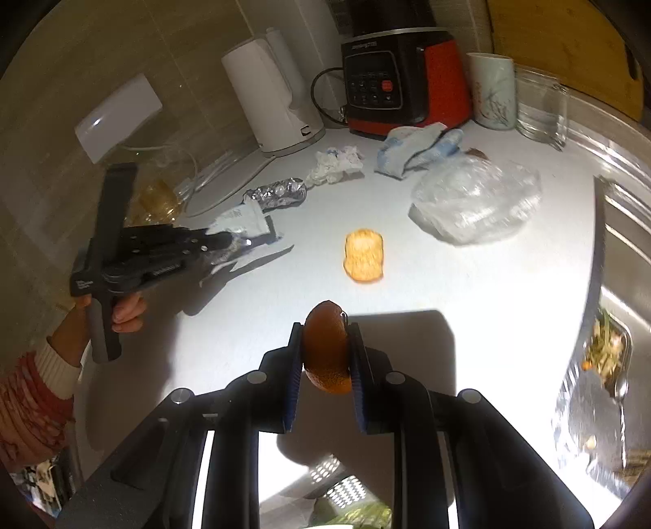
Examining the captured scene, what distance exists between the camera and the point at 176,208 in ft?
1.535

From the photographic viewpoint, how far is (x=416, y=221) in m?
0.243

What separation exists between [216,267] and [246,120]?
433 mm

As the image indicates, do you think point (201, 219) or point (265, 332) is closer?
point (265, 332)

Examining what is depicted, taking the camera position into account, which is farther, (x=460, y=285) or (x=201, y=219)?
(x=201, y=219)

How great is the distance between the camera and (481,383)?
0.133 metres

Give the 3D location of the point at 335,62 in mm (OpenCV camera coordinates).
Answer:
(22, -418, 383)

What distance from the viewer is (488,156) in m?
0.275

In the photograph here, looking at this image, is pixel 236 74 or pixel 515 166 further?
pixel 236 74

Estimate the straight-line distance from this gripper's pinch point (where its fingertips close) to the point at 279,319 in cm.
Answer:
10.2

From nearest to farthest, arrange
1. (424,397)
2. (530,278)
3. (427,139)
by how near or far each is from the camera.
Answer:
(424,397) < (530,278) < (427,139)

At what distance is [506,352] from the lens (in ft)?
0.451

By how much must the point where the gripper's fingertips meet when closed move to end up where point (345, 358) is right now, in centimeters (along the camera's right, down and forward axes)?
(0.8, 0.3, -2.3)

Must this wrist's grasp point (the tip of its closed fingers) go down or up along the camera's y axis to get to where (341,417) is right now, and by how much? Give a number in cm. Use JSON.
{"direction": "down", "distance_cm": 6.7}

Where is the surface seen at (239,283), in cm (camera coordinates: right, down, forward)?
(-9.6, 1.7, 26.9)

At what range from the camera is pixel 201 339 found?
0.772 feet

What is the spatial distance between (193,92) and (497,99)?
23.98 inches

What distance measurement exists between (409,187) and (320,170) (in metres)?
0.124

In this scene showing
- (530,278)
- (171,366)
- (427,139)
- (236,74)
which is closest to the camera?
(530,278)

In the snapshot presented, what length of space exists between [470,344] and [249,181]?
0.441 m

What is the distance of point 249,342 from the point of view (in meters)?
0.216

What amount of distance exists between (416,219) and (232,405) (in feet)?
0.778

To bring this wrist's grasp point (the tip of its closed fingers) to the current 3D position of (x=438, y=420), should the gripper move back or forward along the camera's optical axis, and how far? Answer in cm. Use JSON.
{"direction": "back", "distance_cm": 6.8}

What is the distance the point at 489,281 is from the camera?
0.176 meters

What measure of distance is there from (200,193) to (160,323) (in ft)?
1.113

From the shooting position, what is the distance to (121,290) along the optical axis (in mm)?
152

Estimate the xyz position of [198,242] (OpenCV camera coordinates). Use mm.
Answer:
(-127, -26, 230)
